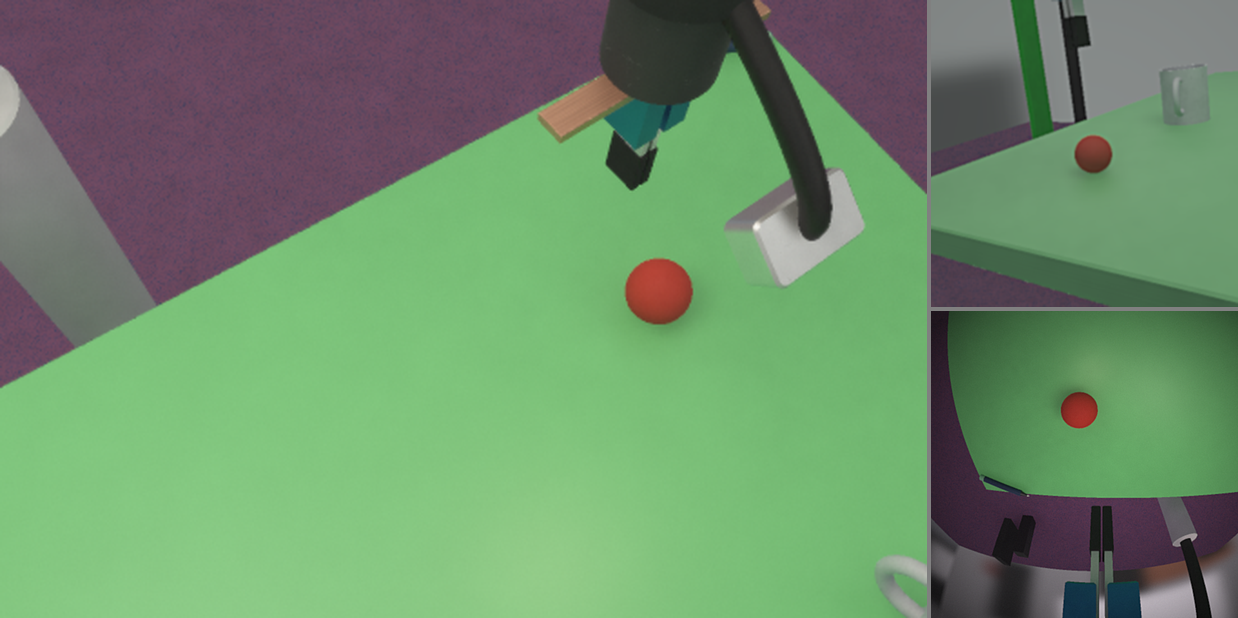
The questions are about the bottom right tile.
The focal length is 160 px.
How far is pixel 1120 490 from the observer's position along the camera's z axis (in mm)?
281

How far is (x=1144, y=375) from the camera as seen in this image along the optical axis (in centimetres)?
16.1

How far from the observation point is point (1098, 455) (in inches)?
9.36

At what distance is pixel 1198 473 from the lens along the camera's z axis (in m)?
0.25

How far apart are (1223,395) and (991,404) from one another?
34.5cm

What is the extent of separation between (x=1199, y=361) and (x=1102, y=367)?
13.1 centimetres

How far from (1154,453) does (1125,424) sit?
0.07 metres

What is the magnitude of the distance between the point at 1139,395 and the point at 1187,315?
135 mm

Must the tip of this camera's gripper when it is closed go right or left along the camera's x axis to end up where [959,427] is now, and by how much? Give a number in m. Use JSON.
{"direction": "left", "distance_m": 1.291}

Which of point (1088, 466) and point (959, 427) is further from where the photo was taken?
point (959, 427)

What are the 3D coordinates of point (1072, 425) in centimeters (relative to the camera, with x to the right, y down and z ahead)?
(-1.3, -4.3, 16.9)

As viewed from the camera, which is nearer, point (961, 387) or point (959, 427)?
point (961, 387)

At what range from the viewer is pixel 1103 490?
28.4cm

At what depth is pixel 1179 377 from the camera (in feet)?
0.51

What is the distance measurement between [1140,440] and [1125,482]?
0.08 meters

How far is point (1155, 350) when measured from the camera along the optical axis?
0.459 feet

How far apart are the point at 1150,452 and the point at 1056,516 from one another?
6.356 feet

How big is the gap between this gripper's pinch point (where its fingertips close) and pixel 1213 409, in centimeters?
22.9

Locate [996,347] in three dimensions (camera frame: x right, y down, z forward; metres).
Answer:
(-0.120, -0.148, 0.143)

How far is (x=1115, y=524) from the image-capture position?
80.11 inches

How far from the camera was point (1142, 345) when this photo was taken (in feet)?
0.45

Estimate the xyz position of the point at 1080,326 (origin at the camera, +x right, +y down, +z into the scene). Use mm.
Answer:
(-9, -155, 131)

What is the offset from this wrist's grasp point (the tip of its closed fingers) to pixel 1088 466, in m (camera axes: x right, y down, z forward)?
(-0.005, -0.030, 0.151)
